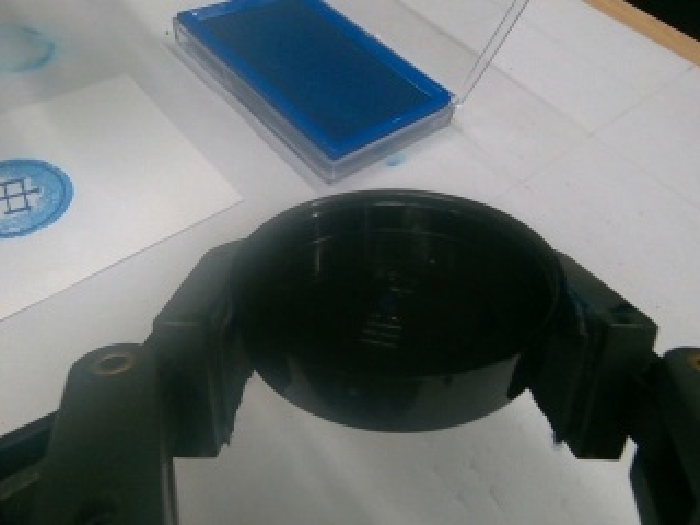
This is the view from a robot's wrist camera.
> Where along the depth axis is the black cap at (394,300), counting from the camera? (Unit: m)
0.104 meters.
> depth from camera for point (405,394)
(Unit: m)
0.070 meters.
> What's the depth of point (204,366) in this frame? (Unit: m)
0.070 meters.
> Of point (556,195) and point (611,399), which one is farther from the camera?
Point (556,195).
> Is point (661,134) out past 0.71 meters from the camera?
No.
> Determine whether point (298,219) or point (631,178) is closer to the camera.
Point (298,219).
